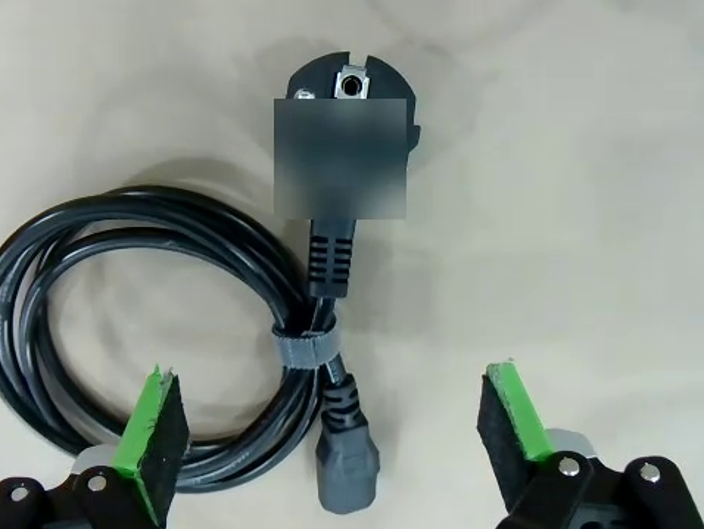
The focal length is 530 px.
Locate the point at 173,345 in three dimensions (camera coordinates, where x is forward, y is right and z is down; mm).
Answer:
(184, -64, 30)

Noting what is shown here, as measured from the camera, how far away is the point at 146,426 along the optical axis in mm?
114

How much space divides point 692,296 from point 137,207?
210mm

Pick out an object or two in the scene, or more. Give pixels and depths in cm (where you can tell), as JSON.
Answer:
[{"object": "coiled black power cable", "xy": [41, 261]}, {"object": "tan worktop", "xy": [644, 217], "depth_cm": 17.4}, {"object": "grey tie", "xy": [307, 349]}]

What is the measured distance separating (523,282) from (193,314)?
11.6cm

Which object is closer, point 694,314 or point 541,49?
point 541,49

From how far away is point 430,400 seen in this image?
19.7 cm

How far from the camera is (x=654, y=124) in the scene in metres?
0.16

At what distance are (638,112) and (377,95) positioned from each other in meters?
0.10

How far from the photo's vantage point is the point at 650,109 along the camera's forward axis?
0.525 feet

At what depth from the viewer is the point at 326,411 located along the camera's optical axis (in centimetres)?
17.9

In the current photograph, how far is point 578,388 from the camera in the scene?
199mm

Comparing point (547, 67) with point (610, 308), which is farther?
point (610, 308)

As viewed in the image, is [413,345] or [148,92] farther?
[413,345]

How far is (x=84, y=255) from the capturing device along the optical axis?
0.16m

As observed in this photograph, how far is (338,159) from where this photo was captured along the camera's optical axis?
0.412 feet

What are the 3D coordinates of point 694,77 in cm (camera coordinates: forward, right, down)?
(15.6, 12.4, -6.5)

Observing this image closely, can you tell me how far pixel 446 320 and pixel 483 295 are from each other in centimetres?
1.6
